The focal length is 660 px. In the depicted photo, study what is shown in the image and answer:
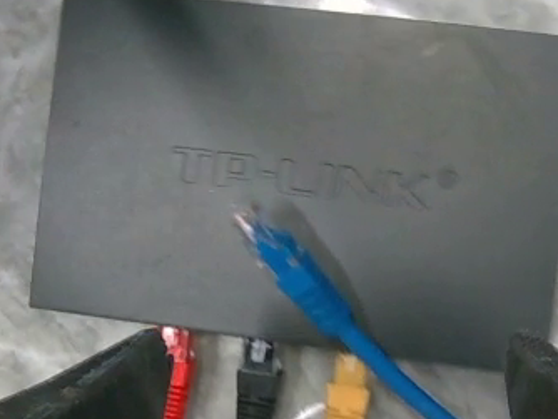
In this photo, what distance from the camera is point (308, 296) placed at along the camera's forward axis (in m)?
0.177

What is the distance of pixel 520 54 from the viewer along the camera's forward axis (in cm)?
18.6

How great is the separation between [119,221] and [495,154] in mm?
114

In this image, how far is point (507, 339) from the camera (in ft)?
0.597

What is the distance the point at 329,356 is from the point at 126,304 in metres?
0.067

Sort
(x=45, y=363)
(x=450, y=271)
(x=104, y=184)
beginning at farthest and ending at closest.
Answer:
(x=45, y=363), (x=104, y=184), (x=450, y=271)

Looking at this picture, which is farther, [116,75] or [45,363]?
[45,363]

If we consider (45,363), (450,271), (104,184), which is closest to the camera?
(450,271)

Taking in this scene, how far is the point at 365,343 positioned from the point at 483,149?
0.065 metres

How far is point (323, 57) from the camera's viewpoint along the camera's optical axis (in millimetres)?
197

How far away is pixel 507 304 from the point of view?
18.2 cm

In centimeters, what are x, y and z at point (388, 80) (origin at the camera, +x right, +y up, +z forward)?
(3.2, 3.7, 19.3)

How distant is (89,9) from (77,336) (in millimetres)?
108

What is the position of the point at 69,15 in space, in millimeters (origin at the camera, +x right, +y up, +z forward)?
(-63, 58, 213)

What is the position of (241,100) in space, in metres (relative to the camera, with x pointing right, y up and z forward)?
(-0.011, 0.032, 0.201)

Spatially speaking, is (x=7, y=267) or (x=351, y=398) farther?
(x=7, y=267)

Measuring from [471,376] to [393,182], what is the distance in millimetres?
71

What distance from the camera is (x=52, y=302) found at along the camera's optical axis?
0.209 m

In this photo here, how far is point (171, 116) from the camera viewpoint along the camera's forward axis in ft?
0.673

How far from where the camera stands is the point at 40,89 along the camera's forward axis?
241 millimetres

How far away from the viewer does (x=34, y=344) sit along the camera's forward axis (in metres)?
0.237

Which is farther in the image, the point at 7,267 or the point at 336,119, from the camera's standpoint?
the point at 7,267
